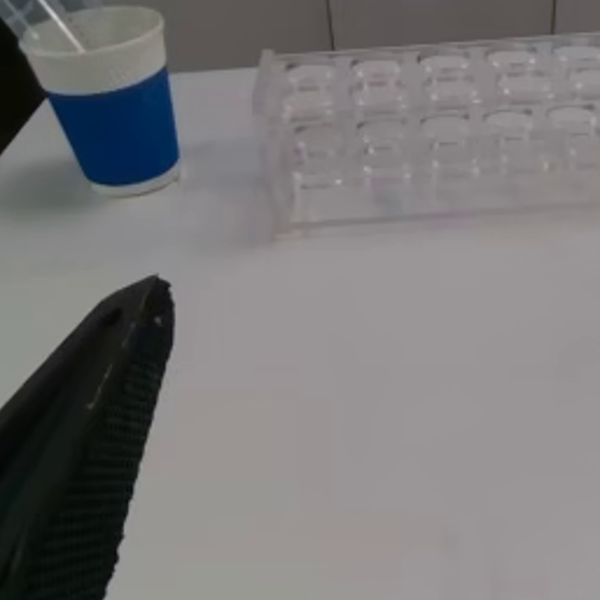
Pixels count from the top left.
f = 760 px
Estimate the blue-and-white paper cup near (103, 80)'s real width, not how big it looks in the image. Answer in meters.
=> approx. 0.062 meters
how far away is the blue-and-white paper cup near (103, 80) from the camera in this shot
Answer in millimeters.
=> approx. 404 millimeters
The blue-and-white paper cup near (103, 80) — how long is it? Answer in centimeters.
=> approx. 10.5 centimeters
